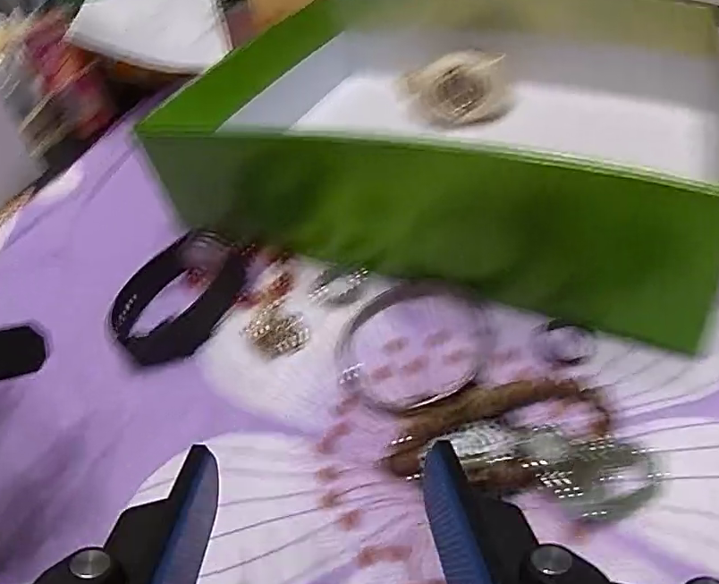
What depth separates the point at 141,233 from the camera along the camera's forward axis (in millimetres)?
321

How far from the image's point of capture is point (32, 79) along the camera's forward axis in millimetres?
522

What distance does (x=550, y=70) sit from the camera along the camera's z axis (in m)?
0.329

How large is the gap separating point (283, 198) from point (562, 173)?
0.125 meters

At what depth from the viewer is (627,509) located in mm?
145

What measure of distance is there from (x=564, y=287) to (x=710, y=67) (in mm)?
206

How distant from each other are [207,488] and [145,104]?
0.495 metres

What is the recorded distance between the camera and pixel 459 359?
0.206m

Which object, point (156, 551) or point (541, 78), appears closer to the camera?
point (156, 551)

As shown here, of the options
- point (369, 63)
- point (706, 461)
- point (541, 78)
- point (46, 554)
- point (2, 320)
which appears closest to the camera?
point (706, 461)

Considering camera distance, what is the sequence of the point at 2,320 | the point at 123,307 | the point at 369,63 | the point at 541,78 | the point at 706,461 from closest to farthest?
the point at 706,461 → the point at 123,307 → the point at 2,320 → the point at 541,78 → the point at 369,63

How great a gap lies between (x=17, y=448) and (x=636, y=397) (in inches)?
10.58

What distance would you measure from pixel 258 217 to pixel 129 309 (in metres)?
0.080

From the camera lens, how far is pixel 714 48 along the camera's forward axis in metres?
0.255

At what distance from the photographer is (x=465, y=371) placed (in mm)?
201

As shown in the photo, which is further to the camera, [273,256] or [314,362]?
[273,256]

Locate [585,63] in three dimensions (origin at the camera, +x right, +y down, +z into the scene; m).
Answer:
(0.146, -0.147, 0.312)

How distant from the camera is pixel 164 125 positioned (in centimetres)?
27.8

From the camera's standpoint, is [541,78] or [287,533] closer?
[287,533]

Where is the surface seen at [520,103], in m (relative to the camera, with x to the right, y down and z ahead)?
(0.104, -0.121, 0.329)

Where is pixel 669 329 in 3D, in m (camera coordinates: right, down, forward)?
(0.113, 0.012, 0.177)

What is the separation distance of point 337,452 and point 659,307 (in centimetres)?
12.6

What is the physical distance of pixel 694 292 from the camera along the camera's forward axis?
0.160 meters
